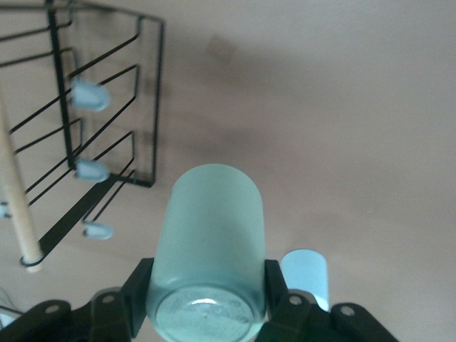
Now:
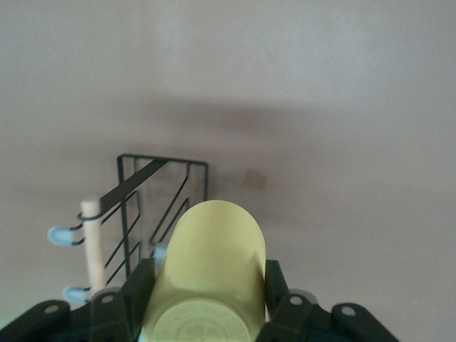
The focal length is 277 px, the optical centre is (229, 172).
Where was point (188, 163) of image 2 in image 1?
[139, 17]
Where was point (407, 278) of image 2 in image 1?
[368, 184]
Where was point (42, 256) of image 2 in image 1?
out of view
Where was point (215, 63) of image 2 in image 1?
out of view
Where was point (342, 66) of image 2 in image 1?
out of view
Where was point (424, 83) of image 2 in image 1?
out of view
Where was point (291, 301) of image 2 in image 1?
on the gripper
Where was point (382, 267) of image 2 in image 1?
[347, 171]
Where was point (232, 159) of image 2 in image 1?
[195, 18]
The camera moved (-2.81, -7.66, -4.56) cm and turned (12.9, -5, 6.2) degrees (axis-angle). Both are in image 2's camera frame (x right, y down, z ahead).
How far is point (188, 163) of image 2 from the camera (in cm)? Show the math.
Match in image 1: (139, 17)
Lens distortion: small
Without the rotation = (139, 17) rotated by (-12.9, 5, -6.2) degrees = (160, 101)
Disparity in y = 101 - 163 = -62 px
Pixels from centre = 101 - 172 = -71 px
Depth = (focal length × move down - pixels from centre × move ahead) / disparity = (277 × (-7.66) - (-71) × (-4.56)) / (-62) = (-2121.82 - 323.76) / (-62) = -2445.58 / (-62) = 39.4 cm
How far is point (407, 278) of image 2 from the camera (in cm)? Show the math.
Match in image 1: (368, 184)
Lens distortion: small
Without the rotation = (368, 184) rotated by (-12.9, 5, -6.2) degrees = (409, 232)
Disparity in y = 232 - 278 = -46 px
Pixels from centre = 232 - 172 = 60 px
Depth = (focal length × move down - pixels from centre × move ahead) / disparity = (277 × (-7.66) - 60 × (-4.56)) / (-46) = (-2121.82 - (-273.6)) / (-46) = -1848.22 / (-46) = 40.2 cm
